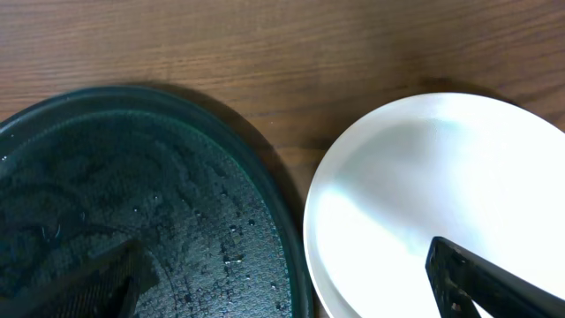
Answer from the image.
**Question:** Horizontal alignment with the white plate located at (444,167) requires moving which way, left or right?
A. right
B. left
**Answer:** A.

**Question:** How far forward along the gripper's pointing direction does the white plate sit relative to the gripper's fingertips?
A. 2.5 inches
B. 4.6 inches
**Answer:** B.

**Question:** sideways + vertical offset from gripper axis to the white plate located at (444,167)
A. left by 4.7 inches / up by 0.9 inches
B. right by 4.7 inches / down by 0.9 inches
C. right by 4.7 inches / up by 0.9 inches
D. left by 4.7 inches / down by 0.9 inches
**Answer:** B.

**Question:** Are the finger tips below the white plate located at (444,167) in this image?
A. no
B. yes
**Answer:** B.

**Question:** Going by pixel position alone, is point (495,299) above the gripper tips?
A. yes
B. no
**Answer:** B.

